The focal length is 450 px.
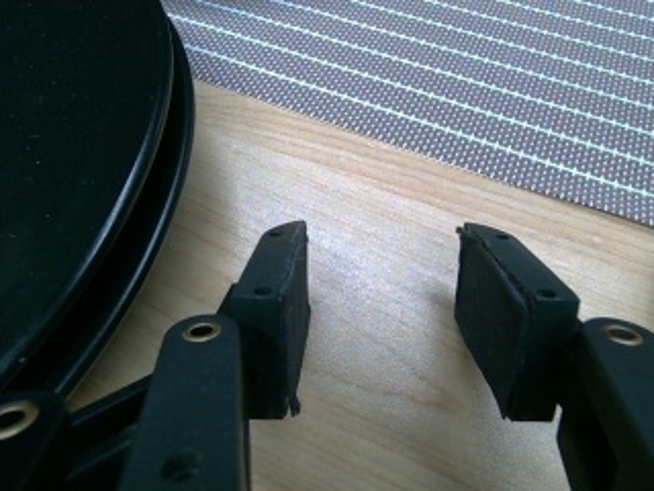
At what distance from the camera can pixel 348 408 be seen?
100 mm

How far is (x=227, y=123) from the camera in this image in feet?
0.47

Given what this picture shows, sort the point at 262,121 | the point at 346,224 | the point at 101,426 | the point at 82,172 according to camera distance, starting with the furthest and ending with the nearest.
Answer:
the point at 262,121, the point at 346,224, the point at 82,172, the point at 101,426

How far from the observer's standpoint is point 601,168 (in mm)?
131

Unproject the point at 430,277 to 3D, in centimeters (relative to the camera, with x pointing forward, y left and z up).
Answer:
(11.6, -2.7, -0.8)

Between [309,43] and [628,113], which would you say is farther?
[309,43]

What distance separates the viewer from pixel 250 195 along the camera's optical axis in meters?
0.13

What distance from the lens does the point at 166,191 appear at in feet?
0.31

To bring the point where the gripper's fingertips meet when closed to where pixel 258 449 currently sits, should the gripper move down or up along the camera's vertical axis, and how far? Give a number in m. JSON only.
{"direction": "down", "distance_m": 0.038}

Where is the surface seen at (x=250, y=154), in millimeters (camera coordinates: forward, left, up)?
(138, 23, 28)

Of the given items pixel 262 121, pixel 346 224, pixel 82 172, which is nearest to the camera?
pixel 82 172

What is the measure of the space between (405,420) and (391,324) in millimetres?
23

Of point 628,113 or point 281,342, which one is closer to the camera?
point 281,342

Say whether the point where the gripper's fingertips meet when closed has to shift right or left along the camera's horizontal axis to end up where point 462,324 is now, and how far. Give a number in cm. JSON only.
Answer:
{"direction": "right", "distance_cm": 1.9}

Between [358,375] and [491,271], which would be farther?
[358,375]

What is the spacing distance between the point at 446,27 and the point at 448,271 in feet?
0.34

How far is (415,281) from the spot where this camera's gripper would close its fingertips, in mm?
10

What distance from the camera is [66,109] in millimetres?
113

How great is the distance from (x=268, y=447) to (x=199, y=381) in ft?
0.16

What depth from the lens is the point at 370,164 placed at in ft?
0.44

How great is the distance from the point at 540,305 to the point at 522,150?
0.09m

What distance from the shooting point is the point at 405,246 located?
120mm

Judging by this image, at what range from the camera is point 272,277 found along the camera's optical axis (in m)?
0.07

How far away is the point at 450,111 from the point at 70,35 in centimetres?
11.4

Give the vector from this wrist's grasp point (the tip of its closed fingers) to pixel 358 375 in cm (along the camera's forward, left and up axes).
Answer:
(-0.8, 0.6, -2.4)

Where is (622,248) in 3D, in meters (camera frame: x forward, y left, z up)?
(0.117, -0.081, -0.001)

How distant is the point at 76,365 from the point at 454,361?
0.08 metres
